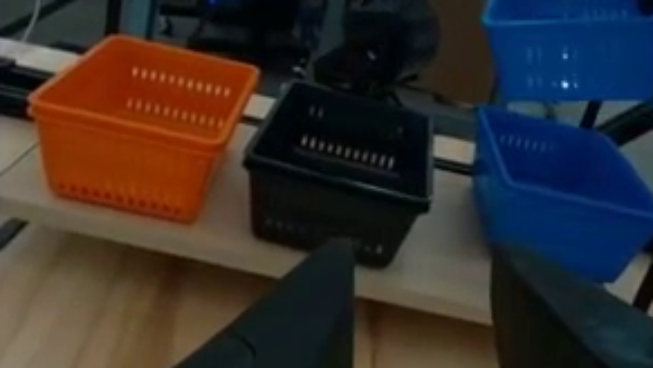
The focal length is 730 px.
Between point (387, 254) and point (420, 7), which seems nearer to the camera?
point (387, 254)

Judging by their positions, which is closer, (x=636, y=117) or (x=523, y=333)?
(x=523, y=333)

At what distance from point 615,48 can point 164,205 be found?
316mm

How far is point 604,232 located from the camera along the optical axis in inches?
17.37

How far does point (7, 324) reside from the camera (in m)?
0.414

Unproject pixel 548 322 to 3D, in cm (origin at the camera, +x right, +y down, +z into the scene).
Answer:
(2.5, 1.6, 8.1)

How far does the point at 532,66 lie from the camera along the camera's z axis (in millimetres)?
503

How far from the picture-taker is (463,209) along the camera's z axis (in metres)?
0.564

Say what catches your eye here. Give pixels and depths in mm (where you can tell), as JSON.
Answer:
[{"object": "light wooden shelf", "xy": [207, 227], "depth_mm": 460}, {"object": "blue basket", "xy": [562, 196]}]

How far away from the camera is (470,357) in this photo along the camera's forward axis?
474mm

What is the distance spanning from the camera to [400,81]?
0.599 metres

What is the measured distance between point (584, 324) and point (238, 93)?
48.8cm

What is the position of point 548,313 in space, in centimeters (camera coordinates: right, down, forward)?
(2.5, 1.5, 8.1)

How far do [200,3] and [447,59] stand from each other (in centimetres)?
150.0

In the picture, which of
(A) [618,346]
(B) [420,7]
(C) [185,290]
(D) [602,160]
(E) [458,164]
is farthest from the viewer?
(E) [458,164]

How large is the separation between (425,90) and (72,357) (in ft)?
7.487

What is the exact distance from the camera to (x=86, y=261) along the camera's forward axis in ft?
1.578

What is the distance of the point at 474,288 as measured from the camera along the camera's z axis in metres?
0.464
